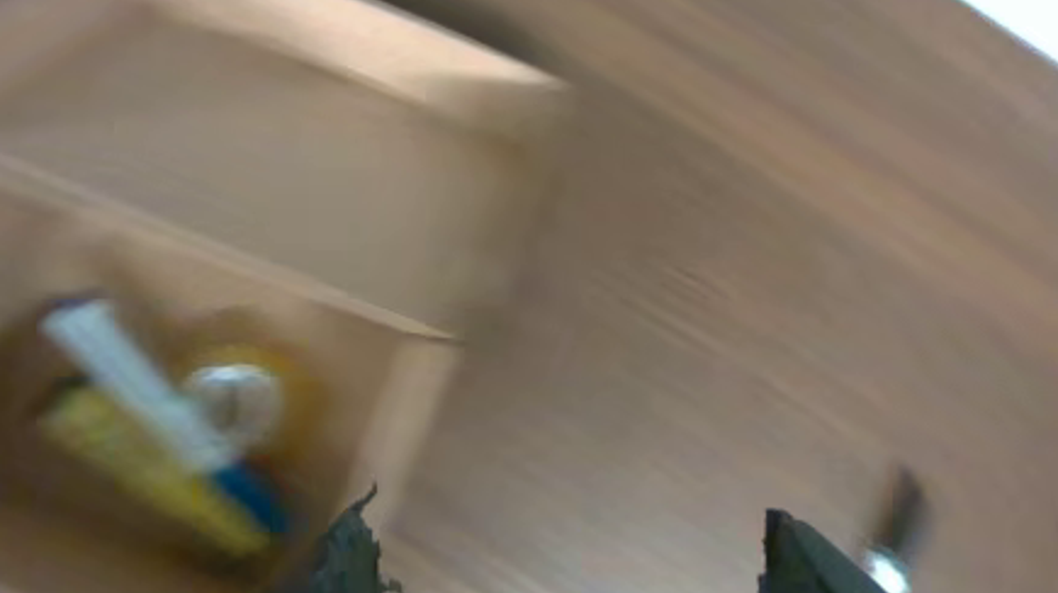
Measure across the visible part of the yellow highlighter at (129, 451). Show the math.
Physical size ≈ 12.0 cm
Endpoints: (53, 401), (268, 544)
Size in pixels = √((268 − 53)² + (544 − 401)²) = 258 px
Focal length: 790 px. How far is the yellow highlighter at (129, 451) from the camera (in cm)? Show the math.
Depth = focal length × physical size ÷ size in pixels = 790 × 12.0 ÷ 258 = 36.7 cm
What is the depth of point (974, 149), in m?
0.434
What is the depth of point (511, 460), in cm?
38.8
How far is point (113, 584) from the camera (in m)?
0.325
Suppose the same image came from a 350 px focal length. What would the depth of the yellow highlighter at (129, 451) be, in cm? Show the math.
Depth = focal length × physical size ÷ size in pixels = 350 × 12.0 ÷ 258 = 16.3 cm
